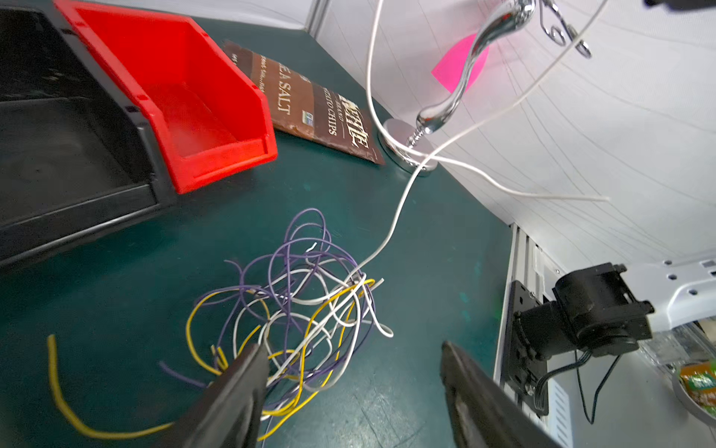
[request] Hit the black bin located at (85,181) sideways toward the farthest side edge of the frame. Which way is that, left or right?
[reply] right
[request] After spinning the image half a turn, is the red plastic bin located at (205,108) on the left-hand side?
[reply] no
